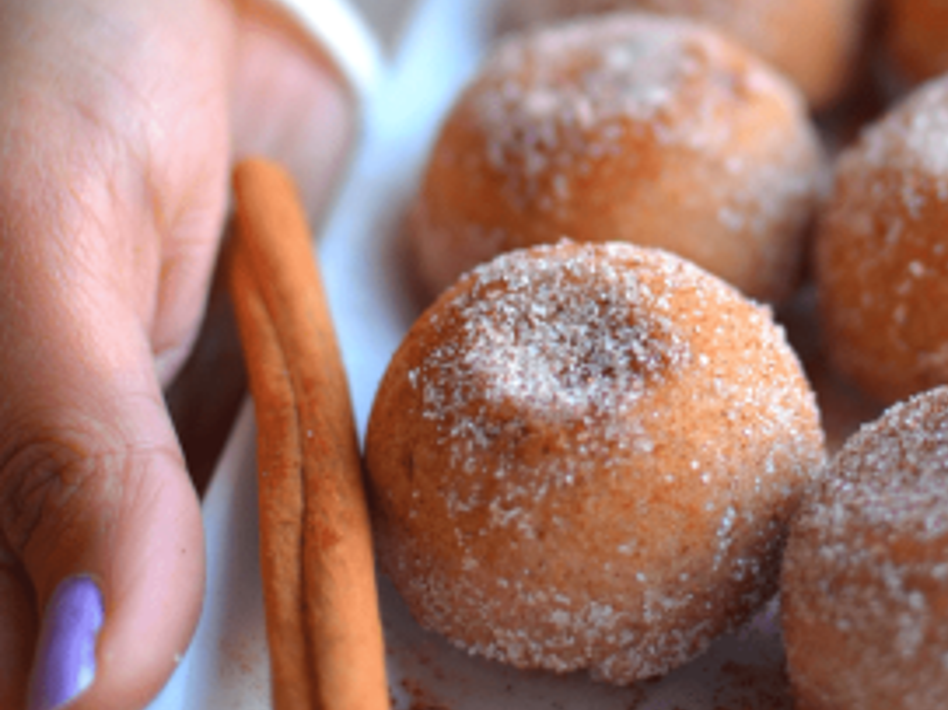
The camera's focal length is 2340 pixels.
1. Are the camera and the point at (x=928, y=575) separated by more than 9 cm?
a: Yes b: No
a
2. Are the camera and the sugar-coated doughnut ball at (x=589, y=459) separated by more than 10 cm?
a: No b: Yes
b
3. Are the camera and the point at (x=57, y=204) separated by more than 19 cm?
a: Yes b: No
a
